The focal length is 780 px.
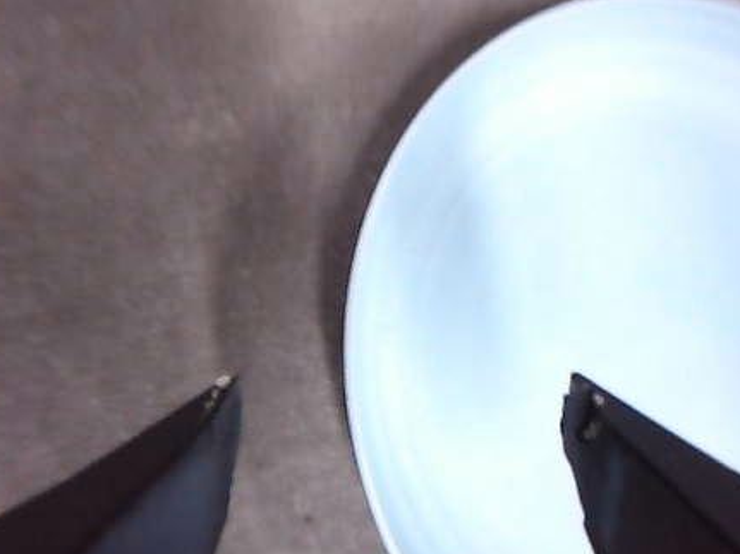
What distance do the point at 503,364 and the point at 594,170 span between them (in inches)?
2.60

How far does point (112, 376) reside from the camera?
19.9cm

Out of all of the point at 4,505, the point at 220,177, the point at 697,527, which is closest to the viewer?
the point at 697,527

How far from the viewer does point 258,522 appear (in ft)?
0.661

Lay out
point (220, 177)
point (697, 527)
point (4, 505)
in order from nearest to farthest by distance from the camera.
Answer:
point (697, 527) → point (4, 505) → point (220, 177)

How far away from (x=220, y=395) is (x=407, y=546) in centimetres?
8.7

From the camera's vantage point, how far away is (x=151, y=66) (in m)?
0.214

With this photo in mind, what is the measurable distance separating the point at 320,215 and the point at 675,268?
0.110m

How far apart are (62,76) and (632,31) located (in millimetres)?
161

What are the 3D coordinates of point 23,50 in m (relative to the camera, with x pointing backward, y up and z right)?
(-0.207, 0.059, -0.090)

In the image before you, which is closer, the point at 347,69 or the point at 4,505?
the point at 4,505

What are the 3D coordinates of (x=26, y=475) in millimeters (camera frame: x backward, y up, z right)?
(-191, -47, -81)

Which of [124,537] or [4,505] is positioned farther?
[4,505]

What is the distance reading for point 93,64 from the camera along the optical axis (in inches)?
8.27

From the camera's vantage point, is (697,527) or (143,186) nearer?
(697,527)

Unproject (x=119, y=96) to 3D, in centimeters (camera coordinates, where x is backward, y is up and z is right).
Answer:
(-21.0, 4.8, -6.7)

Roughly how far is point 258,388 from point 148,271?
4.2cm

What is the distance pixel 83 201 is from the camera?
204mm

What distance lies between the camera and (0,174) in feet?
0.659

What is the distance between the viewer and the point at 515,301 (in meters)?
0.222

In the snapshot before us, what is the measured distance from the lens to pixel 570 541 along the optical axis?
0.215 m

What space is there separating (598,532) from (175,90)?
15.8 cm

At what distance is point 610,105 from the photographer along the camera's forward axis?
9.25 inches
